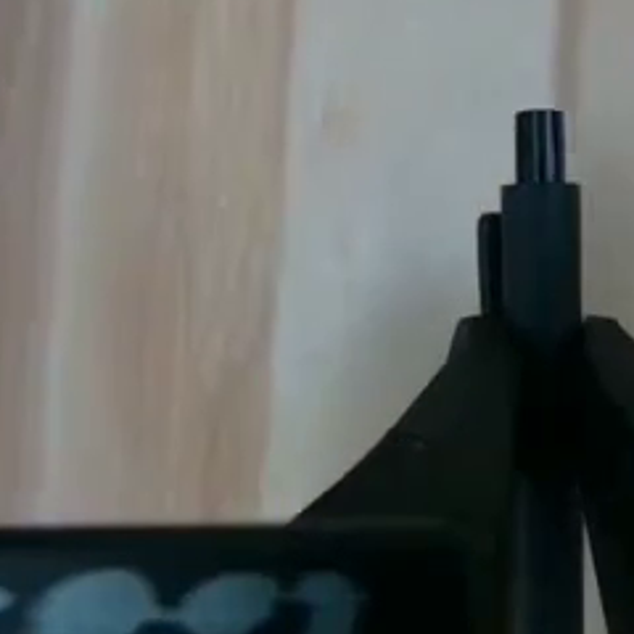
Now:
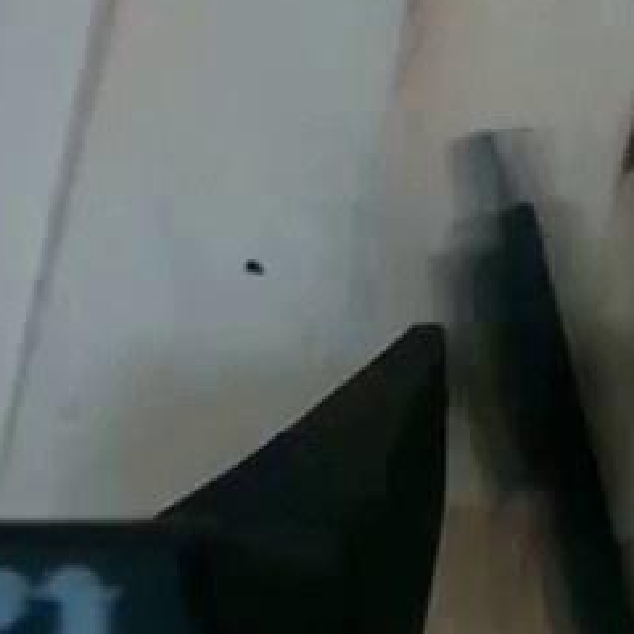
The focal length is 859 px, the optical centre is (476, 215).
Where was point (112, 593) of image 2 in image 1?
on the gripper
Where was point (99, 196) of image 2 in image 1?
hidden
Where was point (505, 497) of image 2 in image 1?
out of view
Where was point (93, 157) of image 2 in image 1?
hidden
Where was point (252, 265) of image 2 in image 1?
out of view
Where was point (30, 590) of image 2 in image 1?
on the gripper
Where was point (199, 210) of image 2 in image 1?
out of view
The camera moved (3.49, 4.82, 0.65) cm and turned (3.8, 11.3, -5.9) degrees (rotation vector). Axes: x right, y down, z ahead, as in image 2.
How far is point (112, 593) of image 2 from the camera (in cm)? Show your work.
Same point in image 1: it moves with the camera, so can't triangulate
Depth by eye ≈ 3.5 cm
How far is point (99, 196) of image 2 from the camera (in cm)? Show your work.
Same point in image 1: hidden, so can't triangulate
Depth by eye ≈ 11.7 cm
